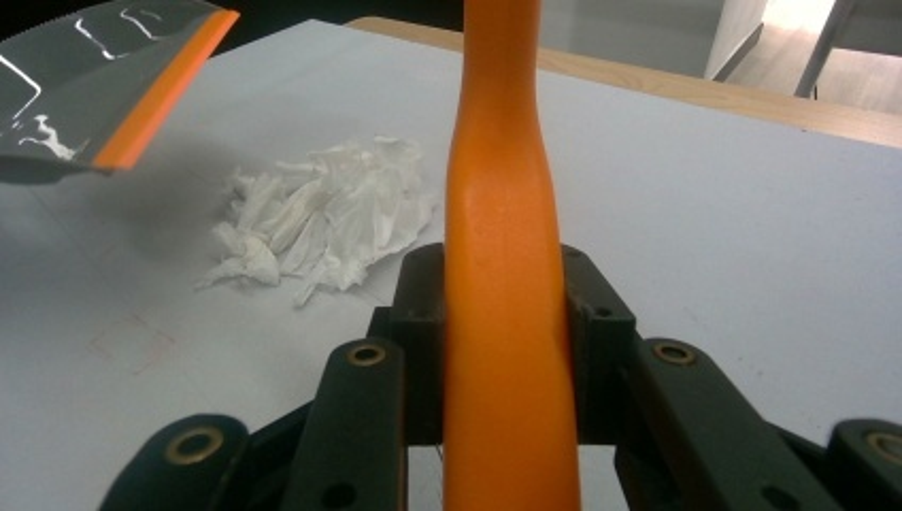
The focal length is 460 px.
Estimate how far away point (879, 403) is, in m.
0.189
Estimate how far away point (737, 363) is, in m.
0.207
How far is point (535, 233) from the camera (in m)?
0.090
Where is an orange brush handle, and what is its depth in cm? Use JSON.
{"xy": [511, 471], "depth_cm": 7.1}
